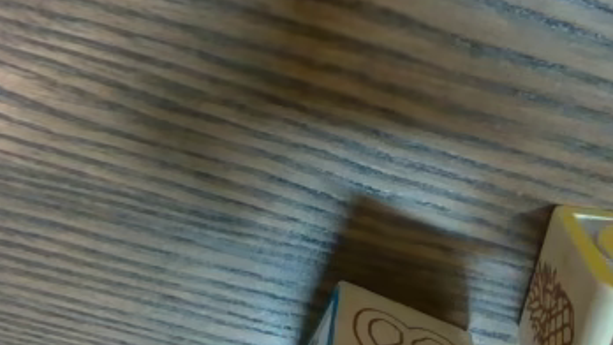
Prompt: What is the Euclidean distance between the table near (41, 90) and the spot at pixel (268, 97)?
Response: 44 millimeters

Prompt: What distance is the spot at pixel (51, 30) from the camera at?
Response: 108 millimeters

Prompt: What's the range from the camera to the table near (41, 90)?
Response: 112 millimeters

